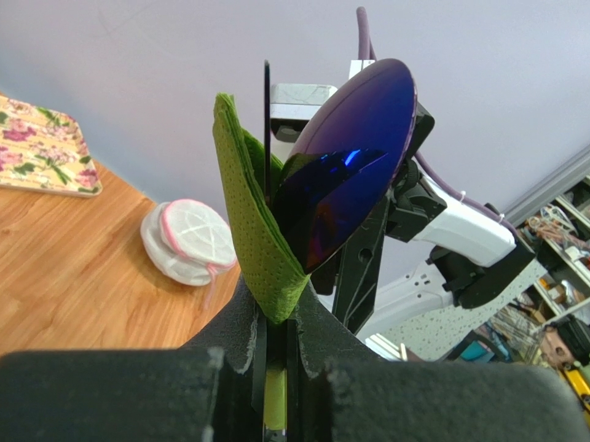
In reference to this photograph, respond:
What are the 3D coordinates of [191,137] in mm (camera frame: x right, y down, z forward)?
(-209, -169, 796)

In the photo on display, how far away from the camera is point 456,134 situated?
758 millimetres

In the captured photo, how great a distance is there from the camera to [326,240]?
0.093 metres

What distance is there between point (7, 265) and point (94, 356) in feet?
1.900

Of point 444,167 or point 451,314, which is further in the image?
point 451,314

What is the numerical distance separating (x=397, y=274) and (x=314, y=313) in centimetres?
86.0

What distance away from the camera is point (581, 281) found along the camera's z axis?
13.528 ft

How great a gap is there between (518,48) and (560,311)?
418.2 cm

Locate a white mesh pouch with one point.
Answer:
[185,241]

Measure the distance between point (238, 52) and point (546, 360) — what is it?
4.174m

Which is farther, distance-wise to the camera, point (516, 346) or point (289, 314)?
point (516, 346)

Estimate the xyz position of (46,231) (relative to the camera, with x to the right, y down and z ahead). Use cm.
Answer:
(-36.4, 1.6, 56.7)

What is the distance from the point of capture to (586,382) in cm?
344.5

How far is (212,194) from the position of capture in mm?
853

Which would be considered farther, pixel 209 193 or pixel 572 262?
pixel 572 262

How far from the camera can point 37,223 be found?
563 millimetres

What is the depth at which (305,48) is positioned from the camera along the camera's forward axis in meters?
0.709

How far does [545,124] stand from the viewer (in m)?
0.741
